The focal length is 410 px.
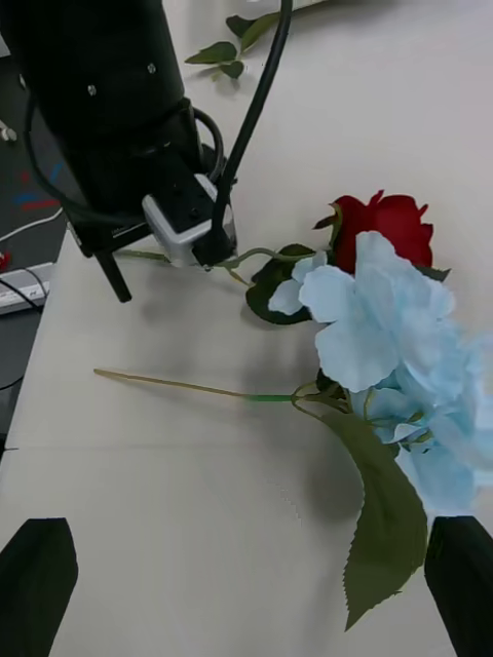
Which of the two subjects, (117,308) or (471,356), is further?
(117,308)

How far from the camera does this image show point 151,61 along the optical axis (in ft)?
0.698

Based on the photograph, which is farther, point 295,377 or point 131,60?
point 295,377

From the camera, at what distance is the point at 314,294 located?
0.676ft

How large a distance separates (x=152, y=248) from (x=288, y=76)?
0.848 ft

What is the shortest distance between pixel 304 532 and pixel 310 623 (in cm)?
4.7

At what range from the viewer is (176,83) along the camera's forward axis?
9.10 inches

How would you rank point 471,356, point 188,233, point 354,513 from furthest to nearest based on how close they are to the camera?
point 354,513 > point 188,233 > point 471,356

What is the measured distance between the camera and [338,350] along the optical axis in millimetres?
202

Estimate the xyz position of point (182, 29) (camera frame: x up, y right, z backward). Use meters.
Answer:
(0.420, -0.083, -0.557)

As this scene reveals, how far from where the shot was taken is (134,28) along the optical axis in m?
0.200

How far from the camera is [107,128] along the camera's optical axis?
0.222 metres

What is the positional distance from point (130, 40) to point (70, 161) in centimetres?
7.7

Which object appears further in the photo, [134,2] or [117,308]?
[117,308]

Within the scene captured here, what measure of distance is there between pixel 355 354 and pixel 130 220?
162 mm

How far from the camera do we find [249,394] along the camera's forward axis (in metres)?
0.295

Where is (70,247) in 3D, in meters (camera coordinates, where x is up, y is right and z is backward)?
(0.085, -0.176, -0.414)

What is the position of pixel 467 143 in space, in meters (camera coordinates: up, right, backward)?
(0.164, 0.198, -0.350)

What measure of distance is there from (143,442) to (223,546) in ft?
0.305

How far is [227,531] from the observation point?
10.19 inches

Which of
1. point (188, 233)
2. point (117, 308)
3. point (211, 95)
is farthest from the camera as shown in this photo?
point (211, 95)

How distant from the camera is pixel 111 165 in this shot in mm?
237

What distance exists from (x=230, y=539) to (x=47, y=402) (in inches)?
7.44
